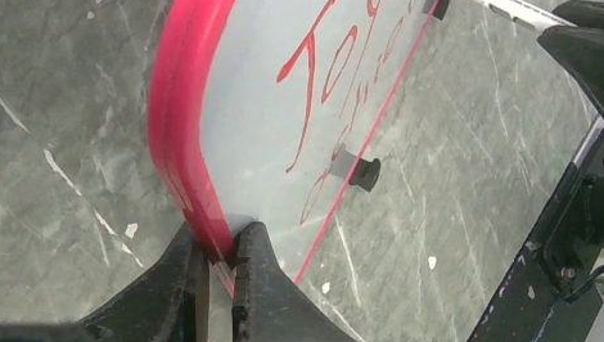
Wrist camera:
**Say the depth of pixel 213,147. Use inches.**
Roughly 4.2 inches from the viewpoint.

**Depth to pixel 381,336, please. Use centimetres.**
That's 40.7 centimetres.

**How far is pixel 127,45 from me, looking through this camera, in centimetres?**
30.8 centimetres or so.

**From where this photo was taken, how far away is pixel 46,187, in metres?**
Looks like 0.276 metres.

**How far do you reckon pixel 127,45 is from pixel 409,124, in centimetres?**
About 22.9 centimetres.

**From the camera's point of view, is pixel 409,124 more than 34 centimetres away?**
yes

